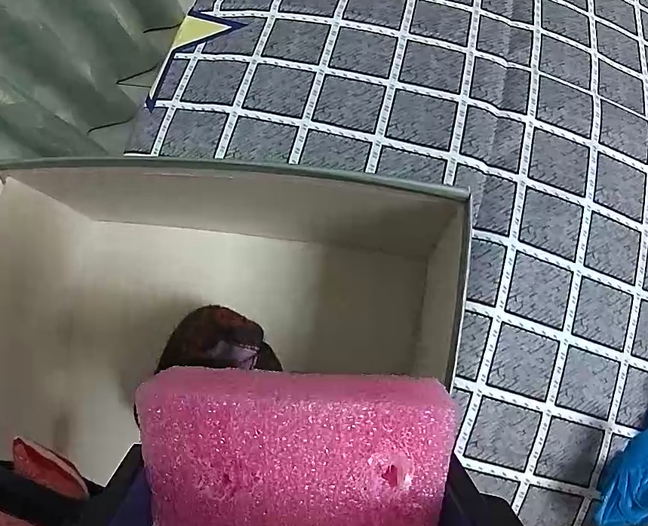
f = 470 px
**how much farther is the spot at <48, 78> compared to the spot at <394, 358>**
~44.8 cm

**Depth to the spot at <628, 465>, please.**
~18.1 cm

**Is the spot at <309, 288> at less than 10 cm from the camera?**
no

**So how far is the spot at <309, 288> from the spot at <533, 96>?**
~17.9 cm

